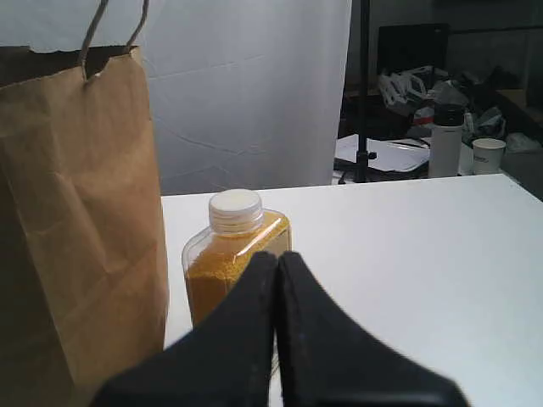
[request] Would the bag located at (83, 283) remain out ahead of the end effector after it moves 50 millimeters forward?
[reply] yep
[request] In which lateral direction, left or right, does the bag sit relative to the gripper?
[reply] left
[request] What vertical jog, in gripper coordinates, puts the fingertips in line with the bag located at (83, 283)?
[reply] 66 millimeters down
